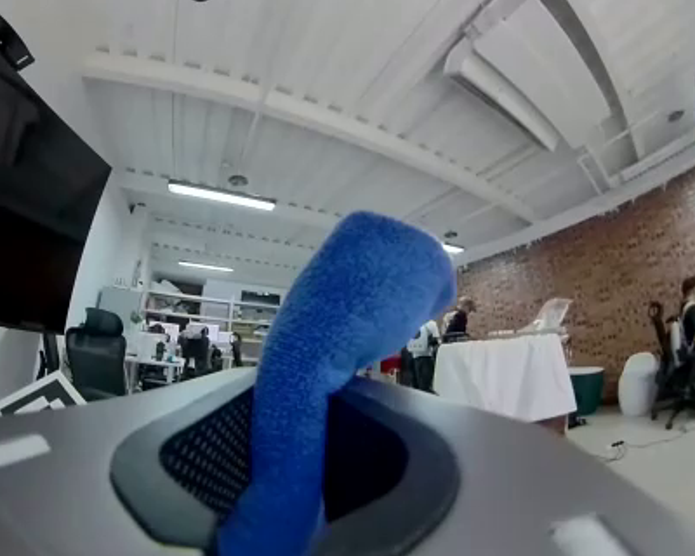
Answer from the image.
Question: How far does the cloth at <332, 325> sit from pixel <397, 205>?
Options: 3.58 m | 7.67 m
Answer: 3.58 m

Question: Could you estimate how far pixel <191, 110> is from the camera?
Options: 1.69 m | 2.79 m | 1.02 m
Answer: 1.69 m

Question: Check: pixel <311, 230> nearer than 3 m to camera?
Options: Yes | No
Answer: No

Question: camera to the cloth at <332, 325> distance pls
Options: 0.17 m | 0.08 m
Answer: 0.08 m

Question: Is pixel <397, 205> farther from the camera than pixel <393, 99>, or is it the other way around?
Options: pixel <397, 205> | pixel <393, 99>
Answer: pixel <397, 205>

